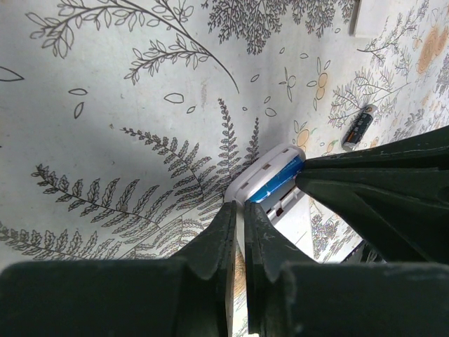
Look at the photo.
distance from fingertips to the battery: 14 cm
